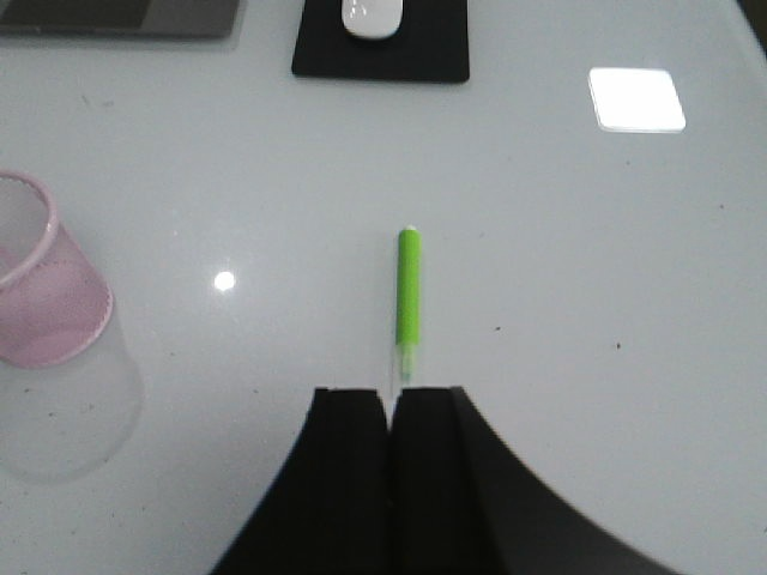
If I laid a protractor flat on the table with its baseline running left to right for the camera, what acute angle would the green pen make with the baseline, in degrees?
roughly 89 deg

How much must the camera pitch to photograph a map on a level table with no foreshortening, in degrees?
roughly 30 deg

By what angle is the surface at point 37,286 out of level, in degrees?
roughly 84 deg

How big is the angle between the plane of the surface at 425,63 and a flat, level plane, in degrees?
roughly 1 deg

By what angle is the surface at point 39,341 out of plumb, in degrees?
roughly 0 deg

